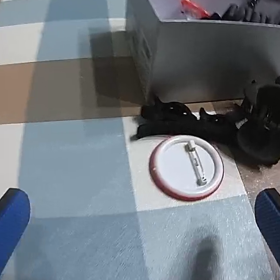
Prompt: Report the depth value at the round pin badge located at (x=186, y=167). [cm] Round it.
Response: Roughly 15 centimetres from the viewpoint.

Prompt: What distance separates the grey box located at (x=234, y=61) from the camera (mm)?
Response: The depth is 159 millimetres.

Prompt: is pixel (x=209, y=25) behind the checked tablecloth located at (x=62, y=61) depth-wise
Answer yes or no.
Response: No

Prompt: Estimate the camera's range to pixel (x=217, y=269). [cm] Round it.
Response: Somewhere near 12 centimetres.

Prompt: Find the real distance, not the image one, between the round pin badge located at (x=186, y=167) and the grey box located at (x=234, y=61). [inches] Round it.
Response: Roughly 3 inches in a straight line.

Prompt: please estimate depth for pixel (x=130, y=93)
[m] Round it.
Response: Looks like 0.19 metres.

